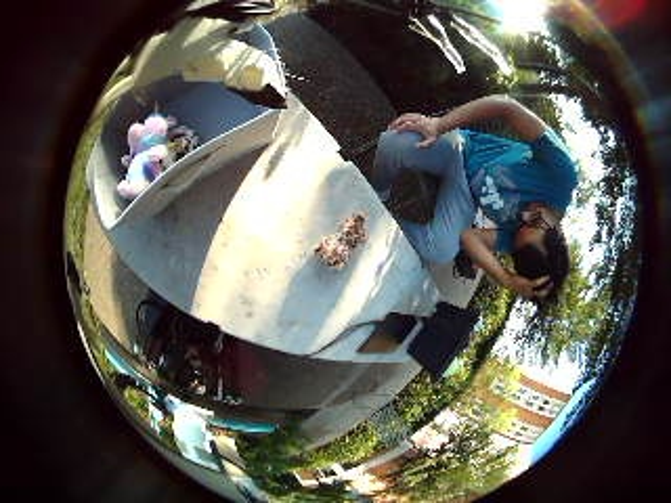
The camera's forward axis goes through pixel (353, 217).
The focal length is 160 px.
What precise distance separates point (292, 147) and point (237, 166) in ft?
0.420

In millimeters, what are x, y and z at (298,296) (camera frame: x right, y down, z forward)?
(-143, 178, 412)

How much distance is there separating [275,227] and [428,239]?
0.608 m

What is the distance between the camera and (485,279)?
333.3 centimetres

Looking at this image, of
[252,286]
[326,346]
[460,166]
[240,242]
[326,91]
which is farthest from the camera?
[326,91]

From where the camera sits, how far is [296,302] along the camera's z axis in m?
0.414

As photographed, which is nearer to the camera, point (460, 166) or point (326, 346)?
point (326, 346)

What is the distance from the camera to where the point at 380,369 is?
187.1 centimetres

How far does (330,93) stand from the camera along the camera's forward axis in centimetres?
76.1

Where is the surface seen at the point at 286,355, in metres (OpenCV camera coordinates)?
(-0.520, 1.000, 1.023)

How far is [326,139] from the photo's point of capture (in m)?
0.362

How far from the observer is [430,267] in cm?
178.2

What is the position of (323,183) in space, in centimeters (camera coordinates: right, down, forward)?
(-6.6, -12.3, 38.5)

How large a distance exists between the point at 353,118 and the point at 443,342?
151.2 centimetres

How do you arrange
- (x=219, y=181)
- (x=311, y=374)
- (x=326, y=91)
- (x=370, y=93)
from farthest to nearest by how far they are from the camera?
(x=311, y=374) → (x=370, y=93) → (x=326, y=91) → (x=219, y=181)

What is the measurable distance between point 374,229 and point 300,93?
87.8 cm

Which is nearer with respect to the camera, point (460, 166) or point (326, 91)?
point (460, 166)

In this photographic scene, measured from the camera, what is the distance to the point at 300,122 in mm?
318

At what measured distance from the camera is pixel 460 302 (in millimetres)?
2853

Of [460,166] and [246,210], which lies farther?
[460,166]

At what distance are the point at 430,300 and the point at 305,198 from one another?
0.950 metres

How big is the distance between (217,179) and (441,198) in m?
0.818

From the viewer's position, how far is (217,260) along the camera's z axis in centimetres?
28.5
